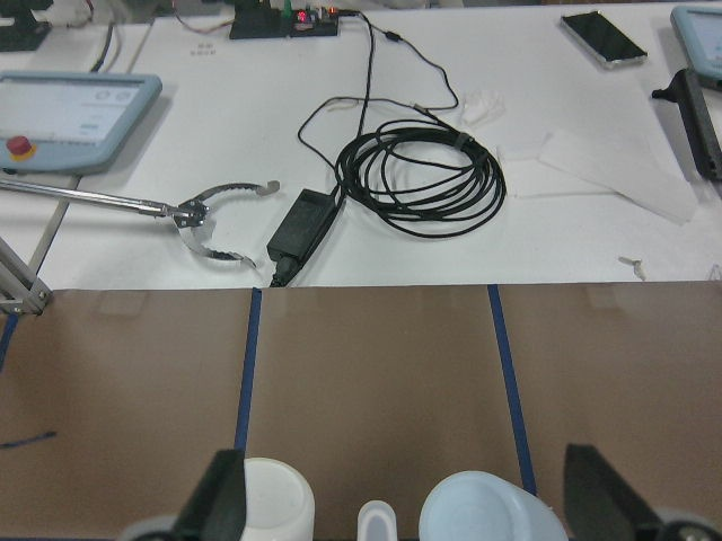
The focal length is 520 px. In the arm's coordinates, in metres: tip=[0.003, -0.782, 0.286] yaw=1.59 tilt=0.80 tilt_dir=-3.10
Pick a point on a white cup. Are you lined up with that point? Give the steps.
White cup: pixel (472, 506)
Where the gripper would land if it went straight down: below the picture
Gap right in the picture ≈ 0.040 m
Gap up in the picture ≈ 0.021 m
Picture right, in the arm's axes = (cos(yaw), sin(yaw)) = (cos(1.59), sin(1.59)) = (-0.019, 1.000)
Picture up, in the arm's axes = (-sin(yaw), cos(yaw)) = (-1.000, -0.019)
Move = gap right * picture right + gap up * picture up = 0.040 * (-0.019, 1.000) + 0.021 * (-1.000, -0.019) = (-0.022, 0.040) m
New position = tip + move = (0.003, -0.782) + (-0.022, 0.040) = (-0.019, -0.742) m
Length of the move = sqrt((-0.022)^2 + 0.040^2) = 0.046 m
Lined up (within 0.02 m)? 0.046 >= 0.02, so no
